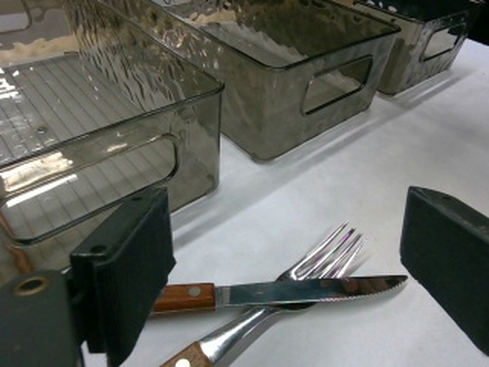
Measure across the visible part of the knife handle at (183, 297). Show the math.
Actual size: about 1.2 cm
Edges: (183, 284), (184, 310)
Apparent size = sqrt((184 - 183)^2 + (310 - 284)^2) = 26 px
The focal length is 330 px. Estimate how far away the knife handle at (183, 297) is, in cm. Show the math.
Distance = focal length * actual size / apparent size = 330 * 1.2 / 26 = 15.2 cm
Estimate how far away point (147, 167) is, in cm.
23.4
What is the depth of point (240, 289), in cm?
17.0
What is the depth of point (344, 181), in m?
0.248
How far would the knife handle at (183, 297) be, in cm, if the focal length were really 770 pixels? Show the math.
Distance = focal length * actual size / apparent size = 770 * 1.2 / 26 = 35.5 cm
